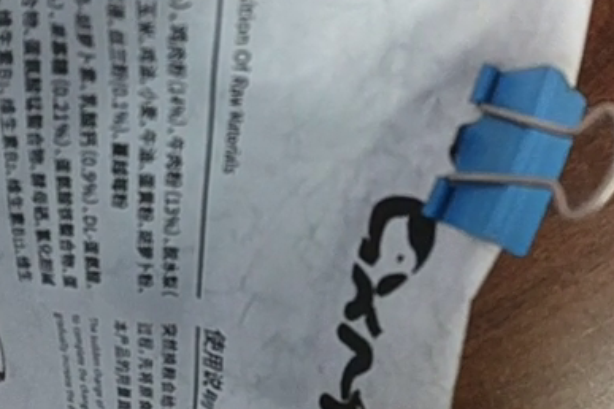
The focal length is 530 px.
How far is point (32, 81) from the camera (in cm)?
7.5
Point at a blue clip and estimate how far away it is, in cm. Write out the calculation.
Position in the image: (497, 211)
Edge pixels: (459, 130), (561, 172)
Apparent size = sqrt((561 - 459)**2 + (172 - 130)**2) = 110 px
Physical size ~ 1.6 cm
Distance = focal length * physical size / apparent size = 530 * 1.6 / 110 = 7.7 cm
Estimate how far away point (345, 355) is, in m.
0.09
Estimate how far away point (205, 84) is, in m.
0.08
